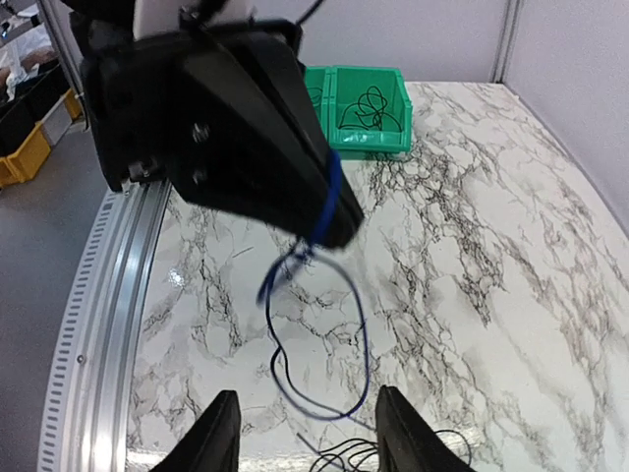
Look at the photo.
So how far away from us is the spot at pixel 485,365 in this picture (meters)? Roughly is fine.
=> 0.29 meters.
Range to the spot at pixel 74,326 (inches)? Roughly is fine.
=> 14 inches.
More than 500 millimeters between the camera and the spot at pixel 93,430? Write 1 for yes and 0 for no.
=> 0
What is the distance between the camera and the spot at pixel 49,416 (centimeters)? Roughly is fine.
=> 27 centimeters.
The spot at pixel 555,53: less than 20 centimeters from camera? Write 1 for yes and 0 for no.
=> 0
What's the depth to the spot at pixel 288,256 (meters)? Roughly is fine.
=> 0.38 meters.
